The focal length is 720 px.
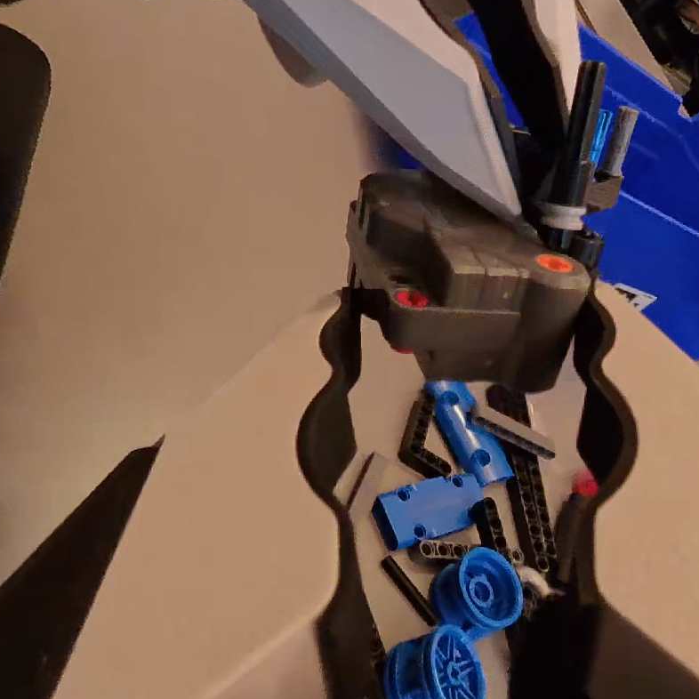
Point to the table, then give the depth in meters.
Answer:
(170, 210), 0.323 meters

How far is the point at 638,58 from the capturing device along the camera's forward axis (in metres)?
0.90

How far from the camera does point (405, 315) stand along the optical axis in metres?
0.12

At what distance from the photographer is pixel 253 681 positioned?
0.07 m

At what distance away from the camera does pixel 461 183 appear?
127 mm

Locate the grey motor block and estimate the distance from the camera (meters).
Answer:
[466, 302], 0.117 meters

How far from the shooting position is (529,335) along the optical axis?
12.0cm

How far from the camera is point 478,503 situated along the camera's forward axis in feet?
0.97
